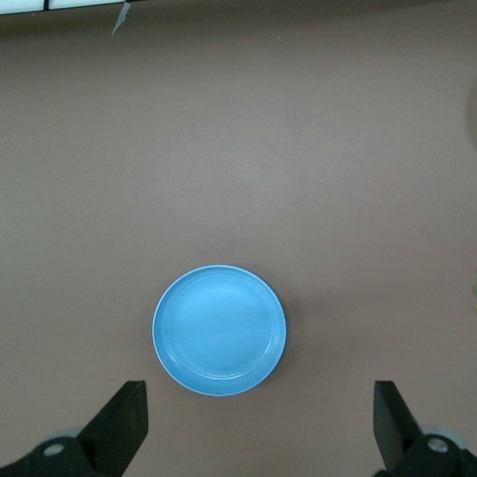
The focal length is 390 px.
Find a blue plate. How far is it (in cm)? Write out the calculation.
Pixel: (220, 318)
Endpoints: (153, 330), (285, 330)
Size in the image = 285 - 153 = 132 px
Physical size ≈ 19.7 cm
Distance from the camera = focal length * physical size / size in the image = 390 * 19.7 / 132 = 58.2 cm
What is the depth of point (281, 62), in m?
0.581
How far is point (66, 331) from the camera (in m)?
0.587
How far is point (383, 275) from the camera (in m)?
0.605
